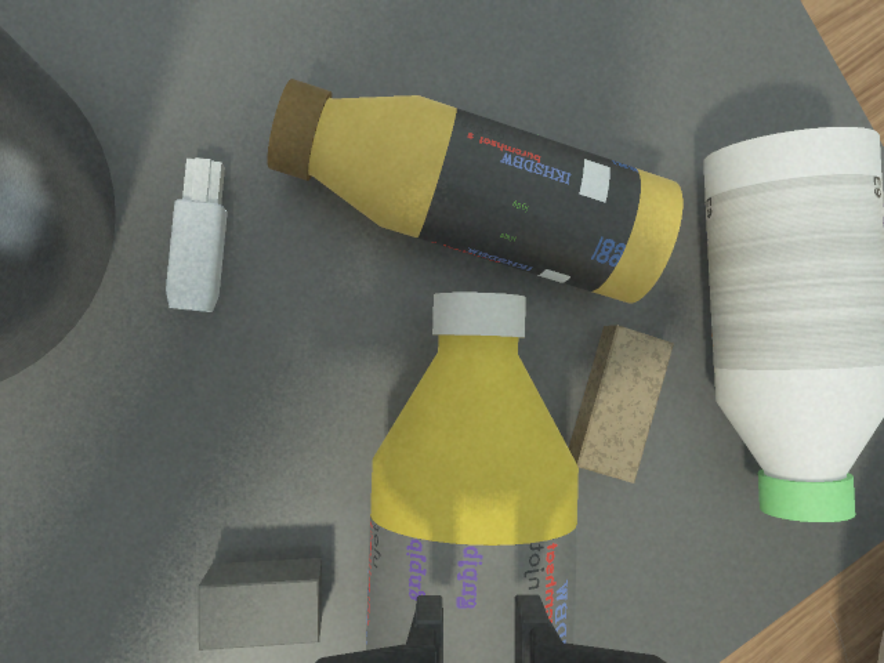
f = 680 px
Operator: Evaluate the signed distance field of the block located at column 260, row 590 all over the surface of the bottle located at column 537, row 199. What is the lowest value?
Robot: 5in
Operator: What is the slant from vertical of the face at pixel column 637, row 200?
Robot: 75 degrees
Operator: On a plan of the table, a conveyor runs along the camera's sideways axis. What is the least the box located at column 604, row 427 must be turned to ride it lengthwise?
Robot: 73 degrees
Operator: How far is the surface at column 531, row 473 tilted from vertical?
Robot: 55 degrees
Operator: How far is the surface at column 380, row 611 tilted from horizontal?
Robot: 65 degrees
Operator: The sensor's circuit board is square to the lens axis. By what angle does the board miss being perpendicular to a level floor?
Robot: 82 degrees
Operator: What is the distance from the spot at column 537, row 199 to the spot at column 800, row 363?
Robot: 4in
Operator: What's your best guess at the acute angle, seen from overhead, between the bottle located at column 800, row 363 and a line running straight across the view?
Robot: 87 degrees
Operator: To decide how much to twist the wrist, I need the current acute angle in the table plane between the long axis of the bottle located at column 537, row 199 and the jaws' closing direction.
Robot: 16 degrees
